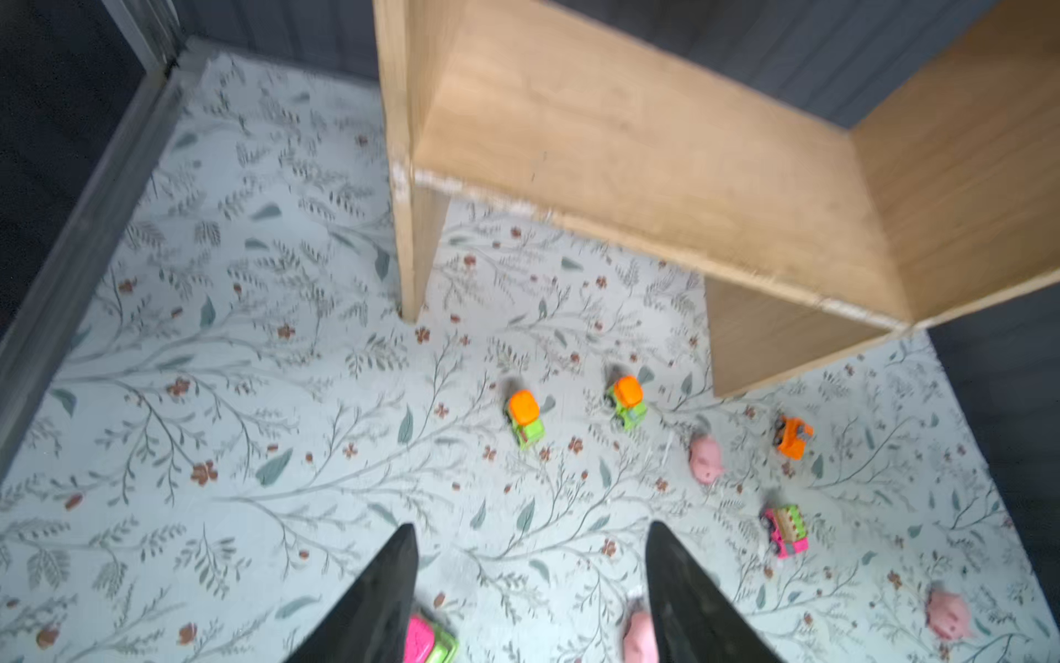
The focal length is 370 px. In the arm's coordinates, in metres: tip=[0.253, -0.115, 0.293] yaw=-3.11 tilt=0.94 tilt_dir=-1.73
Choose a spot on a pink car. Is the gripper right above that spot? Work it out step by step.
Pink car: at (785, 523)
Going straight down, the gripper lands at: (448, 532)
Error right in the image ~ 0.351 m
Error up in the image ~ 0.005 m
Image right, in the arm's axes = (cos(yaw), sin(yaw)) = (cos(-3.11), sin(-3.11)) = (-1.000, -0.032)
Image up, in the arm's axes = (-sin(yaw), cos(yaw)) = (0.032, -1.000)
Move = error right * image right + error up * image up = 0.351 * (-1.000, -0.032) + 0.005 * (0.032, -1.000) = (-0.351, -0.016) m
Goal = tip + move = (0.253, -0.115) + (-0.351, -0.016) = (-0.098, -0.131) m
Length of the move = sqrt((-0.351)**2 + (-0.016)**2) = 0.351 m
Lined up (within 0.02 m)? 0.351 >= 0.02, so no
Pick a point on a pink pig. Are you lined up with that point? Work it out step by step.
Pink pig: at (704, 459)
Going straight down, the gripper lands at: (448, 532)
Error right in the image ~ 0.268 m
Error up in the image ~ 0.065 m
Image right, in the arm's axes = (cos(yaw), sin(yaw)) = (cos(-3.11), sin(-3.11)) = (-1.000, -0.032)
Image up, in the arm's axes = (-sin(yaw), cos(yaw)) = (0.032, -1.000)
Move = error right * image right + error up * image up = 0.268 * (-1.000, -0.032) + 0.065 * (0.032, -1.000) = (-0.266, -0.074) m
Goal = tip + move = (0.253, -0.115) + (-0.266, -0.074) = (-0.013, -0.189) m
Length of the move = sqrt((-0.266)**2 + (-0.074)**2) = 0.276 m
Lined up (within 0.02 m)? 0.276 >= 0.02, so no
